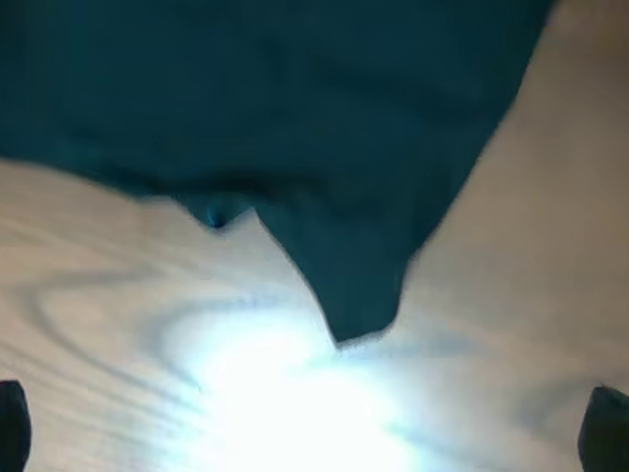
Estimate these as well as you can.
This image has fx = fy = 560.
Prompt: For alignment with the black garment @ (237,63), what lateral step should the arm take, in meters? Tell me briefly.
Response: Around 0.043 meters to the left.

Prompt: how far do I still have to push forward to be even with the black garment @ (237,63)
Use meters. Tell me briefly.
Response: Roughly 0.286 meters ahead of the tips.

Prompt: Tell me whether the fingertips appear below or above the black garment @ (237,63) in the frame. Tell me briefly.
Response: In the frame, the fingertips are below the black garment @ (237,63).

